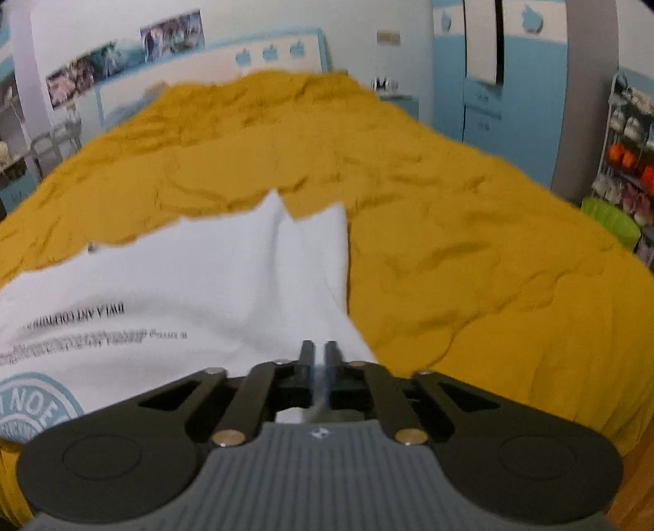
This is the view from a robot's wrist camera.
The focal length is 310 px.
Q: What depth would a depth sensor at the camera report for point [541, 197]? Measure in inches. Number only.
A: 12.8
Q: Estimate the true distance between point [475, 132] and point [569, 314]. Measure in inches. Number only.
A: 71.4
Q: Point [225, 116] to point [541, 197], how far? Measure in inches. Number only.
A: 46.4
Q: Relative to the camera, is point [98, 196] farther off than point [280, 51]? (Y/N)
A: N.
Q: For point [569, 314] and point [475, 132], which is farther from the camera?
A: point [475, 132]
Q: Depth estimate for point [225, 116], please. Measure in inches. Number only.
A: 44.0
